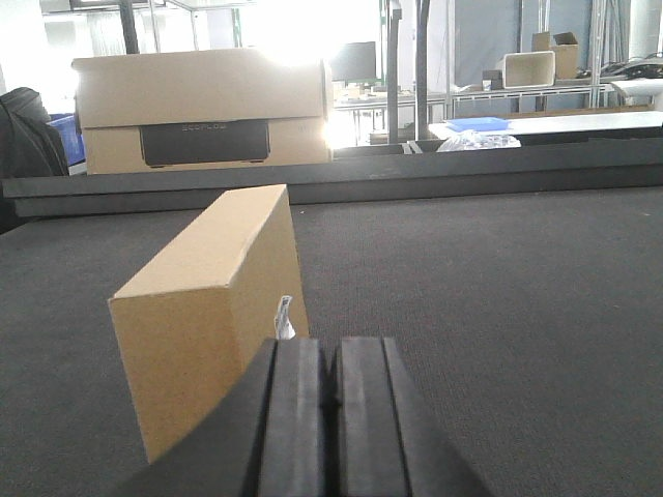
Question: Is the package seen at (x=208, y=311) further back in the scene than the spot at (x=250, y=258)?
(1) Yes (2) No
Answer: (2)

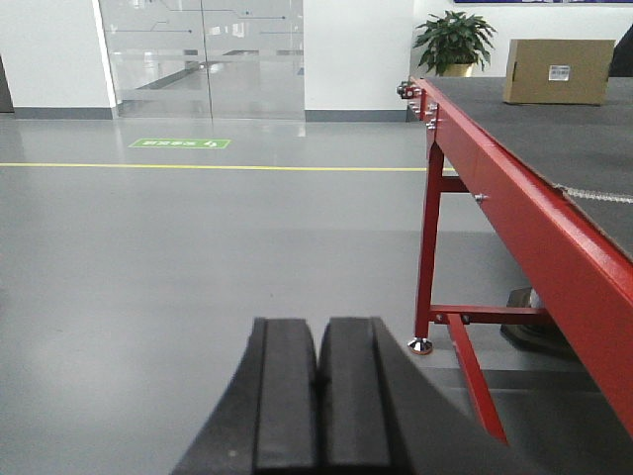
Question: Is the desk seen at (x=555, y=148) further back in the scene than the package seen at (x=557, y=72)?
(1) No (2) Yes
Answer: (1)

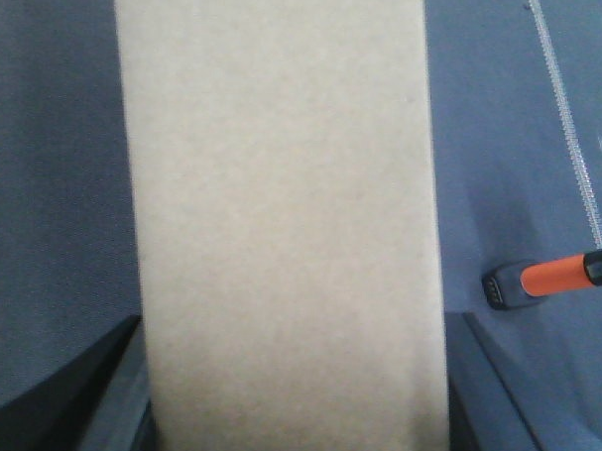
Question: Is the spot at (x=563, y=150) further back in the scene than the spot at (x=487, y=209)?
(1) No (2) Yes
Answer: (2)

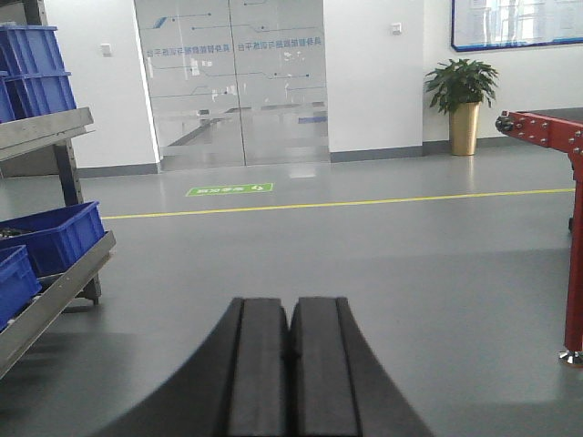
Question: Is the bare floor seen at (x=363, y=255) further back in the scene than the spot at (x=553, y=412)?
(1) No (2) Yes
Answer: (2)

